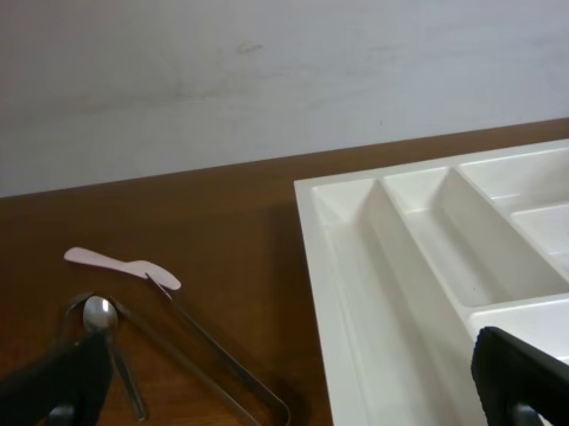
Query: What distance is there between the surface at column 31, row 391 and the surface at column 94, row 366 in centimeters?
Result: 2.1cm.
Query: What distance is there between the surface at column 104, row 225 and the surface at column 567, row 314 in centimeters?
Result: 51.2cm.
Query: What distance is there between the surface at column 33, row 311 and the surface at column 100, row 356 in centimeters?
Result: 37.0cm.
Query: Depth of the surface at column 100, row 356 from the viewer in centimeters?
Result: 9.3cm.
